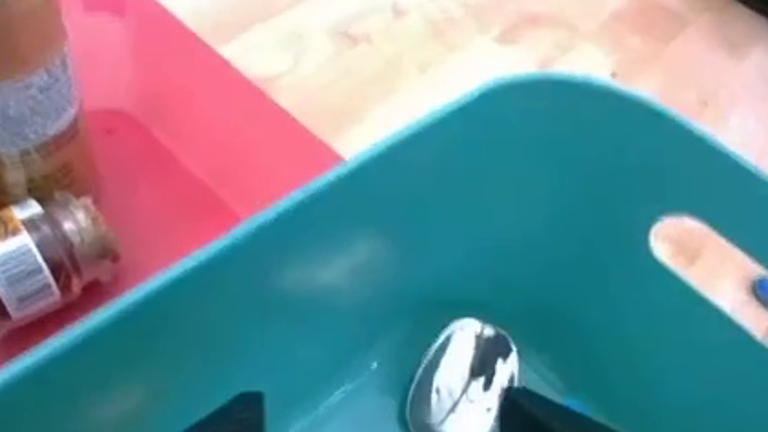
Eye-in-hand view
Q: If the gripper is at the image centre, which way, left or right, must it move in the image to get away from the bin at <555, 154>?
A: left
Q: Swinging the camera to the right, is the bin at <555, 154> lost from view earlier or later than the middle of the current shot?
A: later
